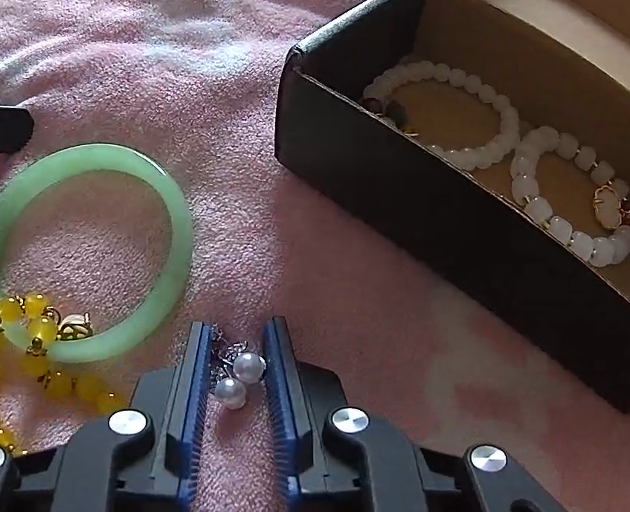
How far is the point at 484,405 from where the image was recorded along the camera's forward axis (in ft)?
0.379

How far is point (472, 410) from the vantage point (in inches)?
4.52

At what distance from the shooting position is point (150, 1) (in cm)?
18.1

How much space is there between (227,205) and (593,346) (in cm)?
11.6

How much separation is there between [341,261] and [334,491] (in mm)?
73

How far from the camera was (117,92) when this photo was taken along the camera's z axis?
15.3 cm

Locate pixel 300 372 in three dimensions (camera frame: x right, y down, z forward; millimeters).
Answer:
(-3, 26, 99)

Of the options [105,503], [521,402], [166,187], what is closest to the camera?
[105,503]

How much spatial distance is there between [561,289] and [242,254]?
89mm

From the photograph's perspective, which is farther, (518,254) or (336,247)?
(336,247)

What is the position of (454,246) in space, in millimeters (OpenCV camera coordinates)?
(38, -2, 120)

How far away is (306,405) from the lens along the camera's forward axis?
9.0cm

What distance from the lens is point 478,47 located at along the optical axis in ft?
0.552

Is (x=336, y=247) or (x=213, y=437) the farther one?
(x=336, y=247)

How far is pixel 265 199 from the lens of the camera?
139mm

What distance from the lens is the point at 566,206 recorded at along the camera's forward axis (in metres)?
0.154

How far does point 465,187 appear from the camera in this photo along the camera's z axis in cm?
10.3

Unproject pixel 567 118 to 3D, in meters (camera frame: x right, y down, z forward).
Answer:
(0.108, -0.053, 0.164)

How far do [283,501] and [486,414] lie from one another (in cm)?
5.8

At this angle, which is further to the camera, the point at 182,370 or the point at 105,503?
the point at 182,370

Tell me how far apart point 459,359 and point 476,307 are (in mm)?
17

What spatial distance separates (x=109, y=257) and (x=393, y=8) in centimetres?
13.1

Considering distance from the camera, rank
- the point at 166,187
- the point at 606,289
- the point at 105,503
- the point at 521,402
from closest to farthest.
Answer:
the point at 105,503, the point at 606,289, the point at 521,402, the point at 166,187
